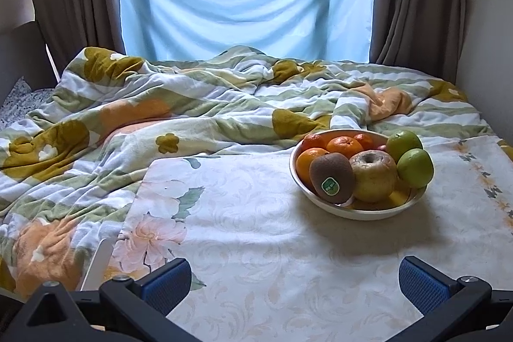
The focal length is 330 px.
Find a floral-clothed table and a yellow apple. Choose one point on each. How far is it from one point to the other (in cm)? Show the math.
Floral-clothed table: pixel (273, 252), depth ≈ 36.8 cm
Yellow apple: pixel (373, 175), depth ≈ 38.8 cm
Gap across the image ≈ 15.1 cm
Depth gap = 38.8 − 36.8 = 2.0 cm
Straight-line distance = √(gap across the image² + depth gap²) = √(15.1² + 2.0²) = 15.2 cm
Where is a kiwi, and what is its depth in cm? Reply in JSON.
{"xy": [331, 176], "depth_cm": 37.2}
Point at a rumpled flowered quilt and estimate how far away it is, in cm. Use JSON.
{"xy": [120, 126], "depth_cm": 87.9}
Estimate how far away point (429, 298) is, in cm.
10.8
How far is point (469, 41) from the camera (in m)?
1.22
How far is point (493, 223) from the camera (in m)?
0.41
